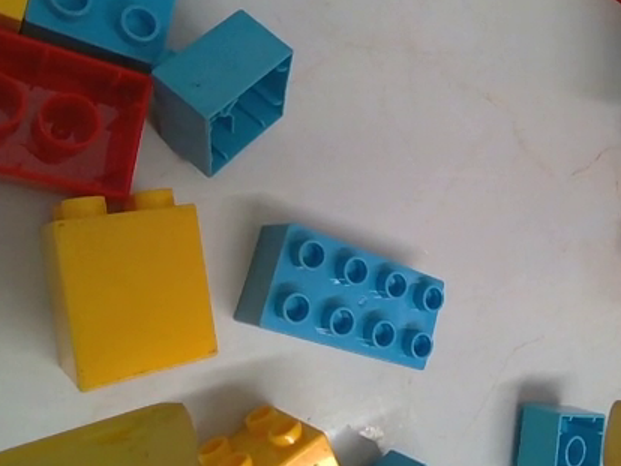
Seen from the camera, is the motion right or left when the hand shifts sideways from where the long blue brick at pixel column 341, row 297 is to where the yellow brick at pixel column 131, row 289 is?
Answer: left
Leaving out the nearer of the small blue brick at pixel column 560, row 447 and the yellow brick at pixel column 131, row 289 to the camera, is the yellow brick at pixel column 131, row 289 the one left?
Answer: no
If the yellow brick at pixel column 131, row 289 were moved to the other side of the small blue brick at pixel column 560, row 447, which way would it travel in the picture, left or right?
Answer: right
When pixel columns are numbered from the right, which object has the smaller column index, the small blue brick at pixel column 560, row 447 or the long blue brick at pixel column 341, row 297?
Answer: the small blue brick
